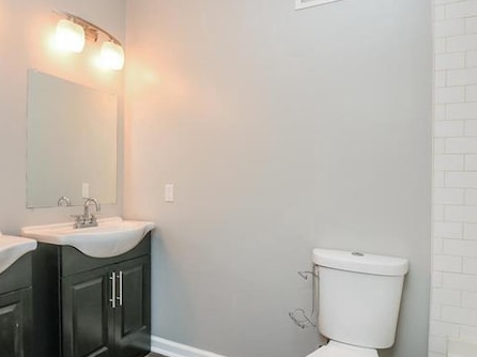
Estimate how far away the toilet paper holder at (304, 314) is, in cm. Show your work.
Edge pixels: (304, 270), (303, 329)
Actual size ≈ 32.8 cm
Size in pixels = √((304 − 303)² + (329 − 270)²) = 59 px
Focal length ≈ 310 px
Distance = focal length × actual size ÷ size in pixels = 310 × 32.8 ÷ 59 = 172.3 cm
